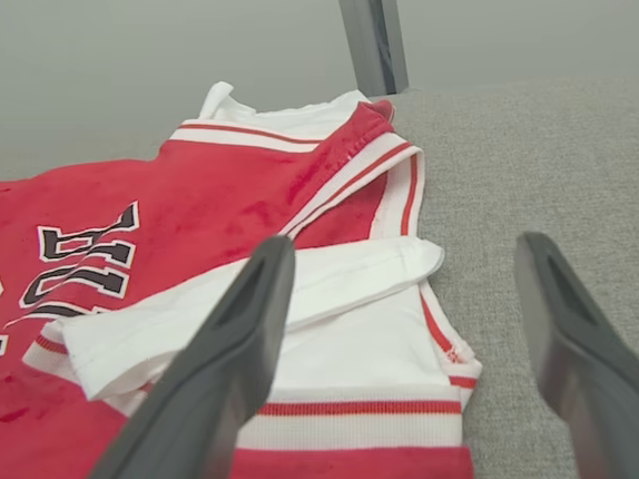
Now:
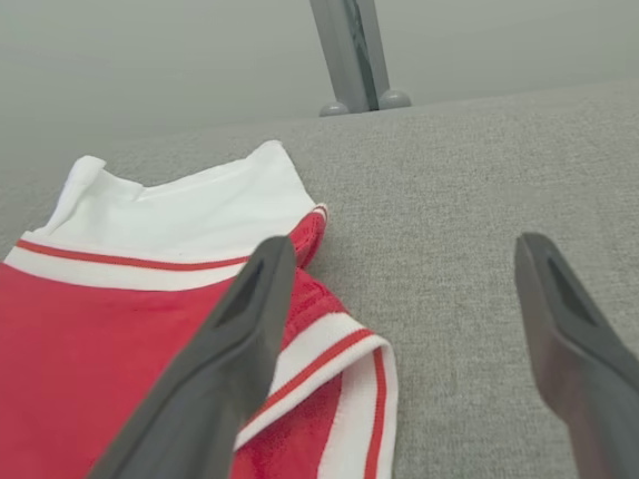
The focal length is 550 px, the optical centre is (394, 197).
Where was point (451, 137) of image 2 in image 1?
[473, 107]
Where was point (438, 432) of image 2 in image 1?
[475, 288]
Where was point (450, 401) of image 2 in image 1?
[483, 270]
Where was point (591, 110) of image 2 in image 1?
[590, 88]
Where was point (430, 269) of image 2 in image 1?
[462, 192]
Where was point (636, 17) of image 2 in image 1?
[632, 25]
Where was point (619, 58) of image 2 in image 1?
[617, 62]
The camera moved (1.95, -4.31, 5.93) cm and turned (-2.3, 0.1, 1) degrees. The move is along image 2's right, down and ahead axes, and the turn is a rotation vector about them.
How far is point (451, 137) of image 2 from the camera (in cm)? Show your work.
In image 1: (473, 107)
Lens distortion: small
With the camera's turn undone = (473, 107) rotated by (2.3, -0.1, -1) degrees = (471, 83)
Disparity in y = 83 - 137 = -54 px
Pixels from centre = 83 - 197 = -114 px
Depth = (focal length × move down - pixels from centre × move ahead) / disparity = (550 × (-4.31) - (-114) × 5.93) / (-54) = (-2370.5 - (-676.02)) / (-54) = -1694.48 / (-54) = 31.4 cm
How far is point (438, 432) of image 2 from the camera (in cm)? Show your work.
In image 1: (475, 288)
Lens distortion: small
With the camera's turn undone = (475, 288) rotated by (2.3, -0.1, -1) degrees = (475, 264)
Disparity in y = 264 - 432 = -168 px
Pixels from centre = 264 - 197 = 67 px
Depth = (focal length × move down - pixels from centre × move ahead) / disparity = (550 × (-4.31) - 67 × 5.93) / (-168) = (-2370.5 - 397.31) / (-168) = -2767.81 / (-168) = 16.5 cm
